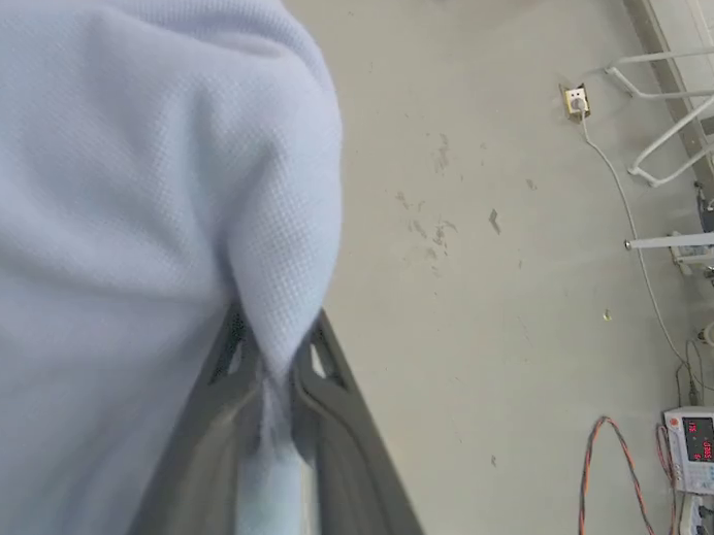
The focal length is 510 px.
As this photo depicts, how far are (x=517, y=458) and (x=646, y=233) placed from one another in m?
1.377

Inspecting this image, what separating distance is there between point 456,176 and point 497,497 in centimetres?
69.2

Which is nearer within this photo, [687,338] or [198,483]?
[198,483]

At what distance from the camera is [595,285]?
1744mm

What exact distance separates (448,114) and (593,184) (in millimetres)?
870

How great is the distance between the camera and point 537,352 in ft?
4.508

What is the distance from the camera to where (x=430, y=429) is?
1003 millimetres

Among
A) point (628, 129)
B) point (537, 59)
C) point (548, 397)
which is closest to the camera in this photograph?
point (548, 397)

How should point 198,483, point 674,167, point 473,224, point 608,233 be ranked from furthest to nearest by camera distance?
point 674,167
point 608,233
point 473,224
point 198,483

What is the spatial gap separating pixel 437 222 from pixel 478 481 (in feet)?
1.745

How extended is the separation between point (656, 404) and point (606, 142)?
3.079 feet

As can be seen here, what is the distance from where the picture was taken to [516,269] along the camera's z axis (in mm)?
1364

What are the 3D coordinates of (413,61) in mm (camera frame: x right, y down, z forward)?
(121, -451, 1159)

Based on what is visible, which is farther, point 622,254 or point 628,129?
point 628,129

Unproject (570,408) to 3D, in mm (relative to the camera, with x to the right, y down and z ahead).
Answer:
(545, 369, 1462)

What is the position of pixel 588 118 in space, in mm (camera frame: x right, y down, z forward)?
(800, -525, 1966)

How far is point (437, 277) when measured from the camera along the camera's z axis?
1.103m

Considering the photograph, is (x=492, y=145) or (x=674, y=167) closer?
(x=492, y=145)

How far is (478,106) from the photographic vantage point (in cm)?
135.8

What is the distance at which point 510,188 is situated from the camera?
1421mm

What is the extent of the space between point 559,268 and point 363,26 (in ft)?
2.955

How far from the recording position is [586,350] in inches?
62.96

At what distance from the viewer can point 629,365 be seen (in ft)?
6.033
